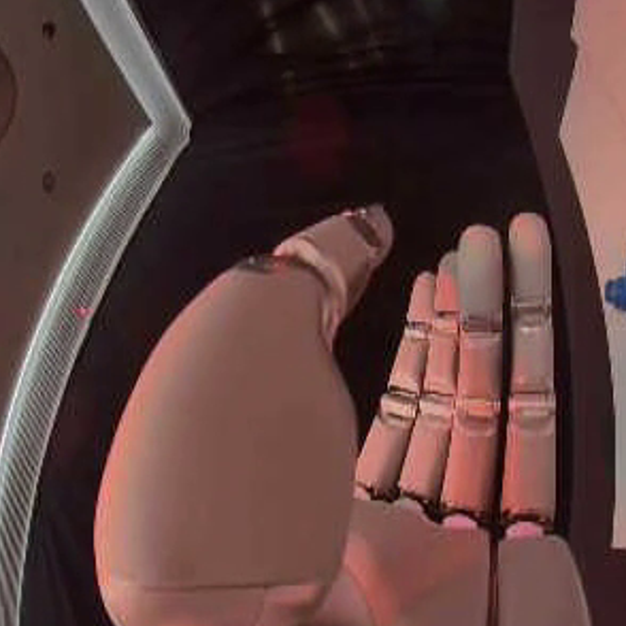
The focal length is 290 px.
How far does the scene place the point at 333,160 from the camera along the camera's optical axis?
0.880 meters

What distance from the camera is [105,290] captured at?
3.921ft

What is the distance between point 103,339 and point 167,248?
0.444 m

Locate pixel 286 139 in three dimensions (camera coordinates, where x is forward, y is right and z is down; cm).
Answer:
(101.8, -10.6, -52.6)

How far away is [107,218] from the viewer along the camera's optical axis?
3.848 ft

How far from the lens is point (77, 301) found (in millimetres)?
1122

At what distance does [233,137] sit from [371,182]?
0.729 m

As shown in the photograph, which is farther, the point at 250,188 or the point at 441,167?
the point at 250,188

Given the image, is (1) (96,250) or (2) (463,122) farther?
(1) (96,250)

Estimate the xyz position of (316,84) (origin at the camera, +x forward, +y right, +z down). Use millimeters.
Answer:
(1091, 2, -786)

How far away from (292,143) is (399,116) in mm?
387

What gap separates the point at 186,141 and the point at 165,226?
48.5 centimetres

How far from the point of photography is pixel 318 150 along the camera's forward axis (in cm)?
92.9

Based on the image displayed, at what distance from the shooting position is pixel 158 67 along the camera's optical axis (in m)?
1.157

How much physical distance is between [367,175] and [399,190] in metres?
0.113

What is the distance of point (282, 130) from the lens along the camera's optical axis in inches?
41.34

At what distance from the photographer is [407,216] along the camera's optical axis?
70.2 cm

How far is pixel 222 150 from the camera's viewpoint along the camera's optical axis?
1170mm

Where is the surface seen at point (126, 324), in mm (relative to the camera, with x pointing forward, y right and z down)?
(1024, -750, 31)

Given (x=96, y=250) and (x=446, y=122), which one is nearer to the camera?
(x=446, y=122)

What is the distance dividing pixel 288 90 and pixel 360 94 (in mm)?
374
